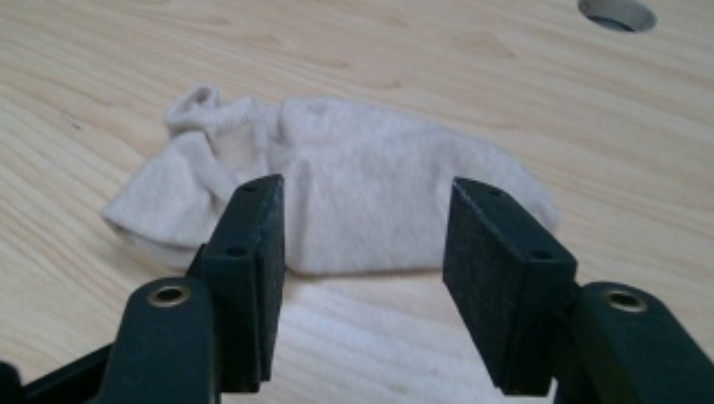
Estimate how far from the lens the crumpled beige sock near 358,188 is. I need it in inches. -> I'd say 7.8 in.
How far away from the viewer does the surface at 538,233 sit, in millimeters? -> The depth is 82 mm.
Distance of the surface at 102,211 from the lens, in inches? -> It's about 6.9 in away.
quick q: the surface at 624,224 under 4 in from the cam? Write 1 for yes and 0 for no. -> 0
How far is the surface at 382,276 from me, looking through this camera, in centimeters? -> Close to 19.2 cm.
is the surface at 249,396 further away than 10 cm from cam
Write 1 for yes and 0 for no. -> 1
